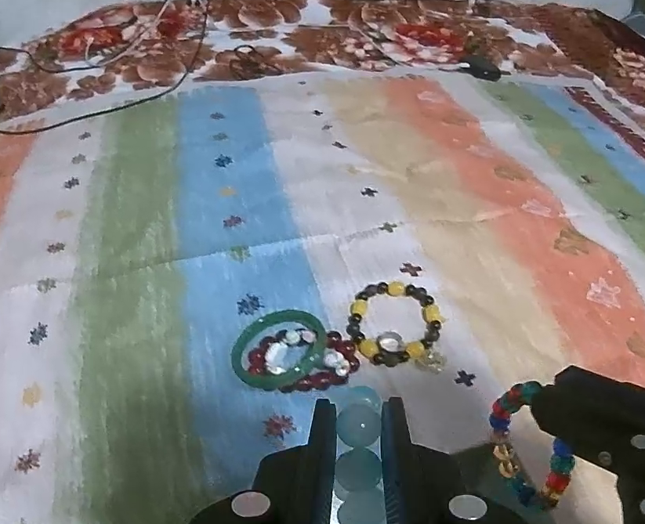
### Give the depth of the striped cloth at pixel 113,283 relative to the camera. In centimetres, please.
40.1

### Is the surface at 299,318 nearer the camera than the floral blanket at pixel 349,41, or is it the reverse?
surface at 299,318

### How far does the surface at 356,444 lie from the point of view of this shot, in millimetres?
111

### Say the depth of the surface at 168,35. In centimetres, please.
84.6

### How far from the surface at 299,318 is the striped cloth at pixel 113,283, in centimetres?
17.3

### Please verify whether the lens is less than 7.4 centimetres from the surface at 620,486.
No

